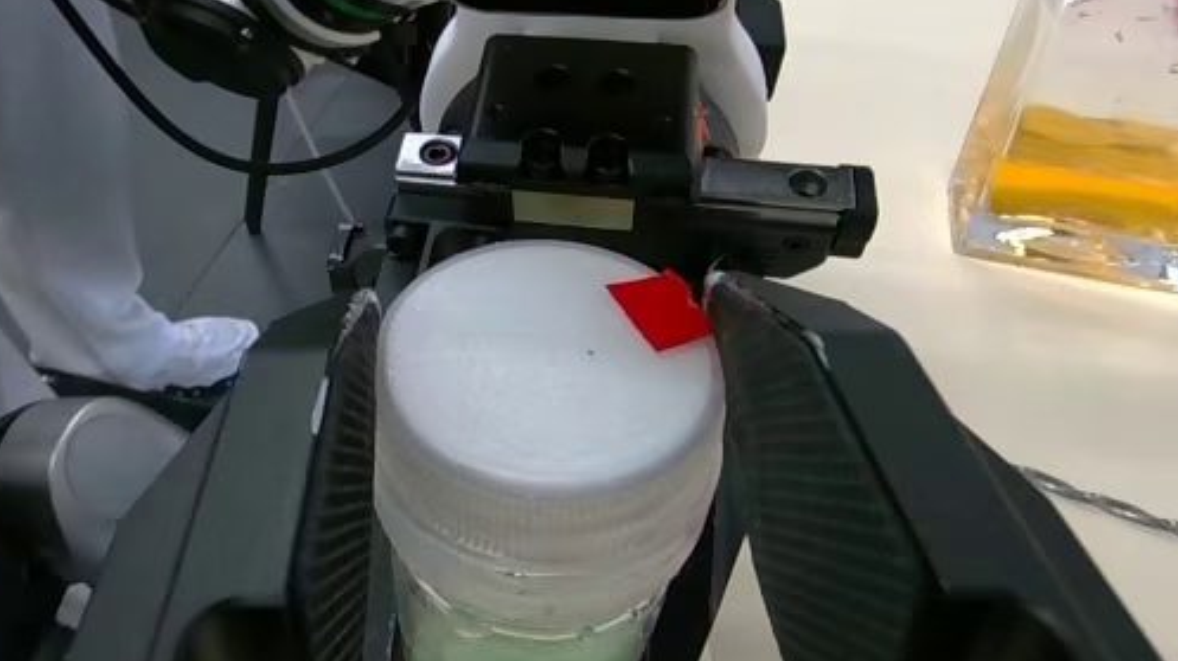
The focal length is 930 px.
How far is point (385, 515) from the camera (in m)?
0.106
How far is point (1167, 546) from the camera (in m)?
0.265
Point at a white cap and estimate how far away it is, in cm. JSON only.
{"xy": [548, 448], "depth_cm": 9.1}
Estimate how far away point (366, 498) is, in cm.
8.2
